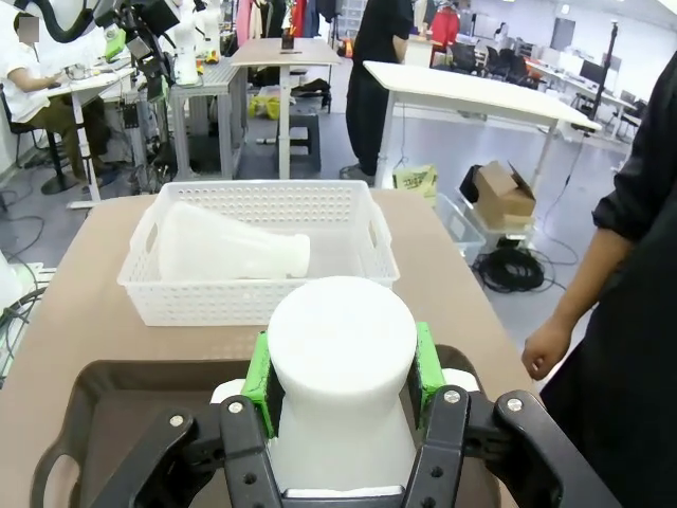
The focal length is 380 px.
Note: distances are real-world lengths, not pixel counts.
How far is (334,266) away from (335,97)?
13.242ft

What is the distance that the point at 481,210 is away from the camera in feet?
6.65

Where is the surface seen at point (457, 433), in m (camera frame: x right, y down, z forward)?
(0.032, 0.046, 0.094)

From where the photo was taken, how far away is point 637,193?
0.40 m

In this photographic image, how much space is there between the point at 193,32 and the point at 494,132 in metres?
3.31

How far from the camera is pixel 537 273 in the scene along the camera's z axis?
6.185 ft

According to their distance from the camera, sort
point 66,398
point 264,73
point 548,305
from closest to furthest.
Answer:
point 66,398 < point 548,305 < point 264,73

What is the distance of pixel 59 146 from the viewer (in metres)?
2.47

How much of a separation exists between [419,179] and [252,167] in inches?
48.16

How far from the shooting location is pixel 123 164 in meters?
2.55

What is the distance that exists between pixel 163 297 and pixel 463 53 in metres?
5.41

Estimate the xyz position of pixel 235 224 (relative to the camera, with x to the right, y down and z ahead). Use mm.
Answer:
(-121, -44, 435)

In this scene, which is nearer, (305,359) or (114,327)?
(305,359)

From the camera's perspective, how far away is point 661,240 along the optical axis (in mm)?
302

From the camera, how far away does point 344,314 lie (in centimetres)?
13.6

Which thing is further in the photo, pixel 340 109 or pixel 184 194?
pixel 340 109

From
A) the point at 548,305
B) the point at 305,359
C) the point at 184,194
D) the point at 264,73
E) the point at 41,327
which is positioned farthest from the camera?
the point at 264,73

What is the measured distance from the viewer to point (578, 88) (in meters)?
4.64

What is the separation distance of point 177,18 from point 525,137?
4441 mm

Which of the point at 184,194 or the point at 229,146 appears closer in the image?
the point at 184,194

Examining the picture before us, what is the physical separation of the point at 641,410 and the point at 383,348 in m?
0.37

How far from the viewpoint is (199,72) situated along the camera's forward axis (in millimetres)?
2057

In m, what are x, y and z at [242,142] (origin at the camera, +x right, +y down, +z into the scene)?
(-0.745, -0.925, 2.791)
